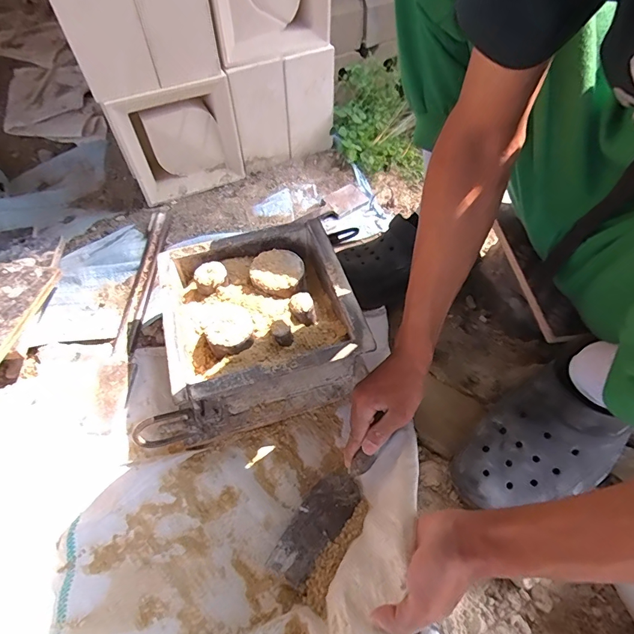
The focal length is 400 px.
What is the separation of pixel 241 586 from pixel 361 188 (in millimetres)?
689

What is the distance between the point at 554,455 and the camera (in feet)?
1.34

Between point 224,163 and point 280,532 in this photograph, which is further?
point 224,163

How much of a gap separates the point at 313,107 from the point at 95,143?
0.49m

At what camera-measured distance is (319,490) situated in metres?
0.46

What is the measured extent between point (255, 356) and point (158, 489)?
198 millimetres

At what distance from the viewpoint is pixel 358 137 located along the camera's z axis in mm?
810

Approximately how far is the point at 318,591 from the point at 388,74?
926mm

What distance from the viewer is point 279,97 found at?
746 millimetres

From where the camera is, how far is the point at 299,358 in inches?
18.00

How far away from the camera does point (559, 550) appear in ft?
0.94

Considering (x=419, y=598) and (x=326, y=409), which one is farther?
(x=326, y=409)

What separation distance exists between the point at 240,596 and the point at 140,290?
1.485 ft

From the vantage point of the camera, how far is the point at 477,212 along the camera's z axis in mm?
393

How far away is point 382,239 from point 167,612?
54.5 centimetres

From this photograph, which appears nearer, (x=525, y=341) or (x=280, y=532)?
(x=280, y=532)

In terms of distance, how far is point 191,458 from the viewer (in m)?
0.51

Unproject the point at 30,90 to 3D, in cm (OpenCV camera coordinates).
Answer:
(-74.4, -58.8, 103.2)

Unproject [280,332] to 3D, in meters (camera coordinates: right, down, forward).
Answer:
(-0.044, 0.019, 0.480)

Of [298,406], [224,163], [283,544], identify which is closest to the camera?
[283,544]

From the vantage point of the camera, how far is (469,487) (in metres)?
0.43

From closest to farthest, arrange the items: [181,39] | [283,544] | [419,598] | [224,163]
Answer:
[419,598]
[283,544]
[181,39]
[224,163]

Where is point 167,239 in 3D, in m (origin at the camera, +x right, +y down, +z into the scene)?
(-0.270, -0.140, 0.715)
